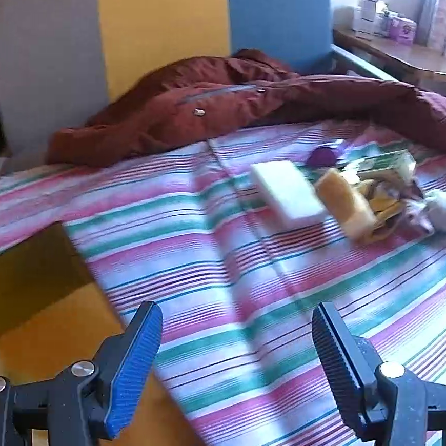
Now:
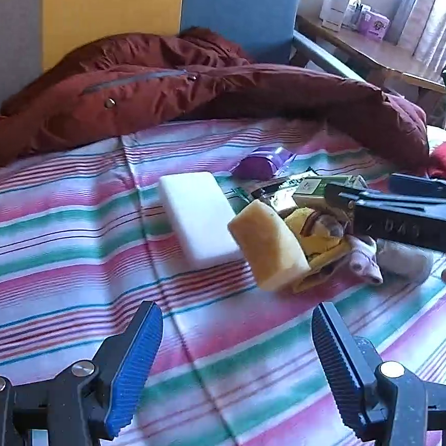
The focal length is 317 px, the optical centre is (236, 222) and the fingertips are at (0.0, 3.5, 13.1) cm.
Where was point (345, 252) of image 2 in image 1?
[401, 210]
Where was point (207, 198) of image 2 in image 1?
[292, 179]
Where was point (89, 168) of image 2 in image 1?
[186, 165]
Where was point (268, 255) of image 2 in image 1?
[347, 213]
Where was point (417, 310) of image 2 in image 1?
out of view
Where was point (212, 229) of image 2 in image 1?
[299, 199]
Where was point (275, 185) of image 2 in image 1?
[340, 167]
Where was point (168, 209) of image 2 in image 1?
[261, 189]
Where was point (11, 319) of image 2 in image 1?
[137, 276]
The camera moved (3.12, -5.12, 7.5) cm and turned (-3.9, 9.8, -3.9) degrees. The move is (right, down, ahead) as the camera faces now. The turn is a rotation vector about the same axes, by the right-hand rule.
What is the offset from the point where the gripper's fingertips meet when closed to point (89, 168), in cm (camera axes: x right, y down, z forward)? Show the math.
In image 1: (186, 165)
Lens distortion: too large to triangulate
Depth: about 31.6 cm
Right of the camera: about -16.1 cm
Down from the camera: about -5.9 cm
Offset = (right, down, depth) - fingertips = (-16.1, -5.9, 31.6) - (0.0, 3.5, 13.1) = (-16.1, -9.4, 18.5) cm
Between the fingers? no
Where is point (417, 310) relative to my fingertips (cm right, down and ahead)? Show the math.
In image 1: out of view, so can't triangulate
Depth: about 28.1 cm
Right of the camera: about 18.8 cm
Down from the camera: about 9.1 cm
Offset = (right, down, depth) - fingertips = (18.8, 9.1, 28.1) - (0.0, 3.5, 13.1) = (18.8, 5.6, 15.0) cm
Between the fingers? no
